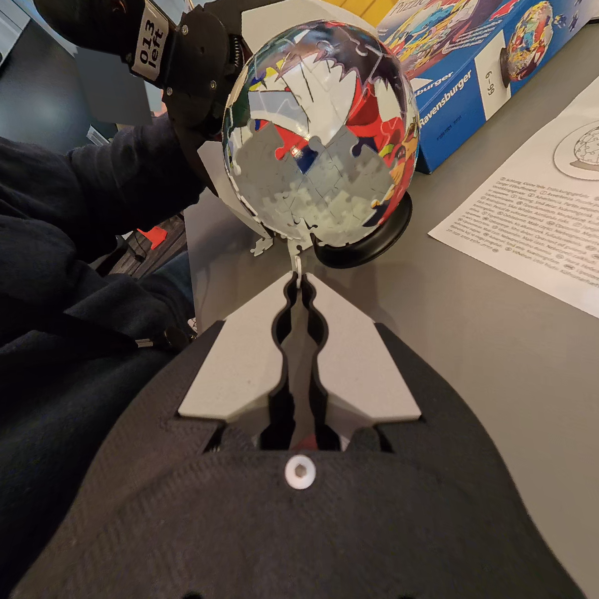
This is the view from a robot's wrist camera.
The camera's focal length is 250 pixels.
[request] What's the distance between the paper sheet at pixel (534, 220) and the white tag at pixel (149, 48)? Round it. Spell it out.
[reply] Twenty-seven centimetres
[request] what is distance of the blue box at pixel (454, 107) to the camera
Round it. Spell it out.
[reply] Seventeen centimetres
[request] From the camera, how far is the point at (1, 189)? Round it. Spell it out.
[reply] Twenty-six centimetres
[request] Has the point at (515, 472) got more than 4 centimetres of space between it and the camera?
[reply] Yep
[request] Could you check which is nearer to the camera, the paper sheet at pixel (534, 220) or the white tag at pixel (149, 48)?
[reply] The paper sheet
[request] Tell me how far into the scene the point at (269, 386) sits, measured from the camera. Round it. Spell it out.
[reply] Seven centimetres
[request] In terms of distance from the camera, does the point at (162, 232) exceed the point at (53, 342)?
[reply] Yep
[request] From where the camera stands, is the point at (362, 154) or the point at (353, 292) closer?
[reply] The point at (362, 154)
